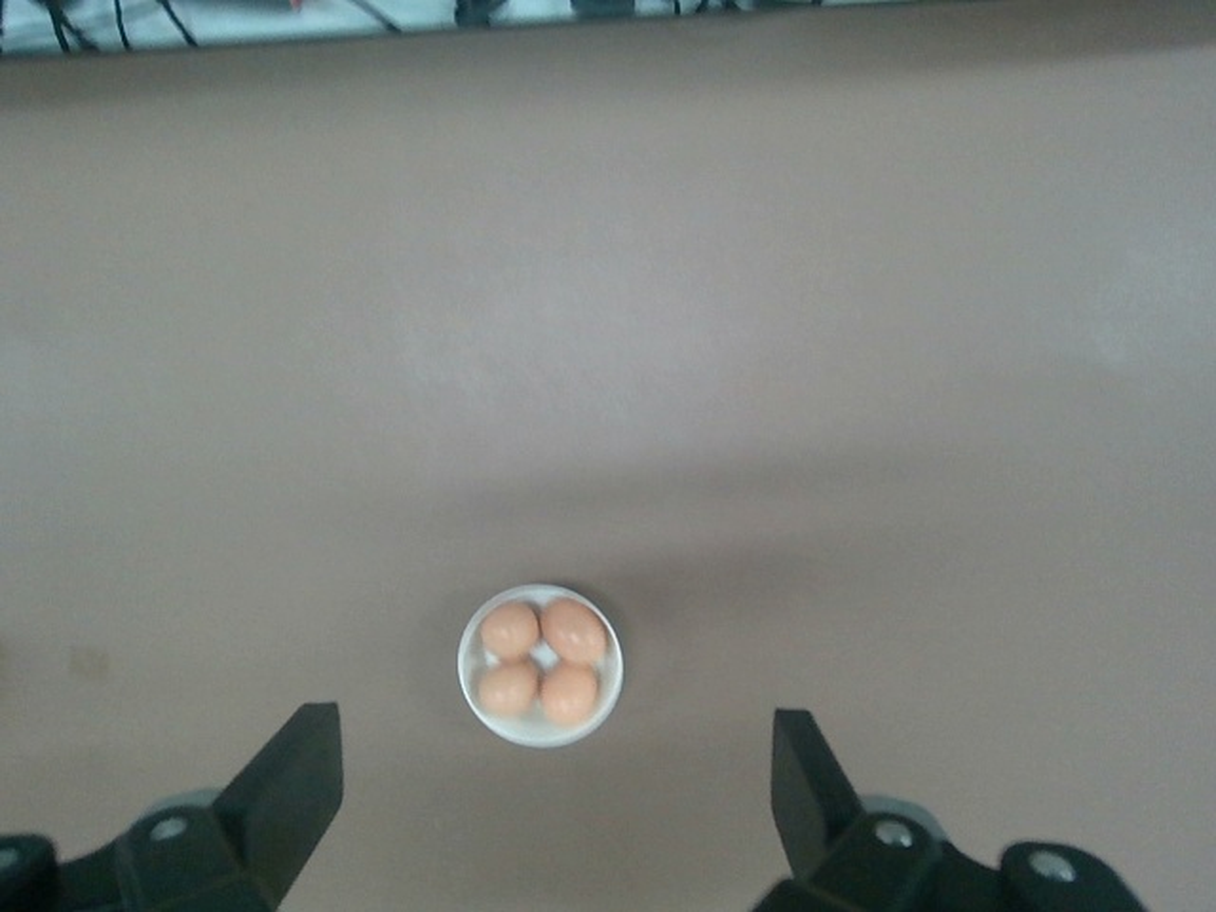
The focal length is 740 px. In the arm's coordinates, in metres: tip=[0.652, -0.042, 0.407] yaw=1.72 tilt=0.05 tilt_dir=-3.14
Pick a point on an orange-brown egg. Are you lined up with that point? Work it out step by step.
Orange-brown egg: pixel (572, 684)
Spot straight below the gripper: (590, 503)
Gap right in the picture ≈ -0.014 m
Gap up in the picture ≈ -0.129 m
Picture right, in the arm's axes = (cos(yaw), sin(yaw)) = (cos(1.72), sin(1.72)) = (-0.149, 0.989)
Picture up, in the arm's axes = (-sin(yaw), cos(yaw)) = (-0.989, -0.149)
Move = gap right × picture right + gap up × picture up = -0.014 × (-0.149, 0.989) + (-0.129) × (-0.989, -0.149) = (0.130, 0.005) m
Goal = tip + move = (0.652, -0.042) + (0.130, 0.005) = (0.782, -0.037) m
Distance to move = √(0.130² + 0.005²) = 0.130 m
Lined up (within 0.02 m)? 0.130 ≥ 0.02, so no
